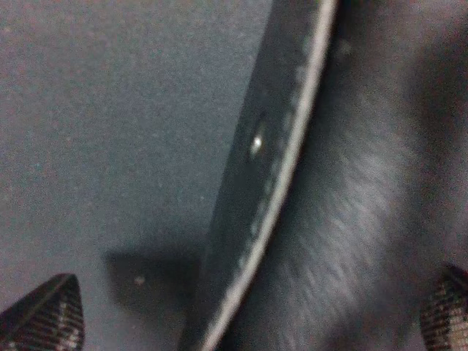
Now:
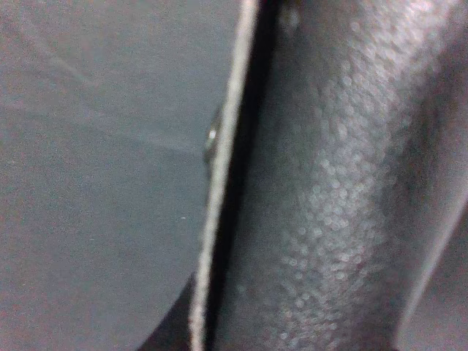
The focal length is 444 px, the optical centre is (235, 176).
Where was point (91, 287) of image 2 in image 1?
out of view
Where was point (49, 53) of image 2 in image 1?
out of view
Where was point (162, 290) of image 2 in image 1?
out of view
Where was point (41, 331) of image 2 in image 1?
out of view
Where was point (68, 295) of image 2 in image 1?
out of view
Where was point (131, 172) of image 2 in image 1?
out of view
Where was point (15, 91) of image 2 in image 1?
out of view
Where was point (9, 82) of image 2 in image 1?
out of view
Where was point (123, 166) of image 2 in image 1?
out of view
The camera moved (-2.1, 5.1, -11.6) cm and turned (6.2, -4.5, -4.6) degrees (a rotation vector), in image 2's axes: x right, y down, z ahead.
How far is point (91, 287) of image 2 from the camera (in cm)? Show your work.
In image 1: out of view, so can't triangulate
Depth ≈ 29.7 cm
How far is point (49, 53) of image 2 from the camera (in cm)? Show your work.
In image 1: out of view, so can't triangulate
Depth ≈ 24.6 cm
